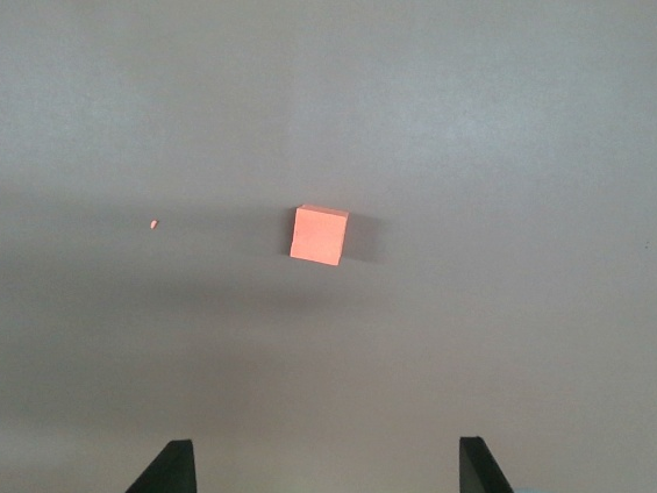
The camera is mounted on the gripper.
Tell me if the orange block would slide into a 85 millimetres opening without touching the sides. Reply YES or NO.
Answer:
YES
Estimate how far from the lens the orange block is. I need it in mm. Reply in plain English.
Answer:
It's roughly 540 millimetres from the lens.
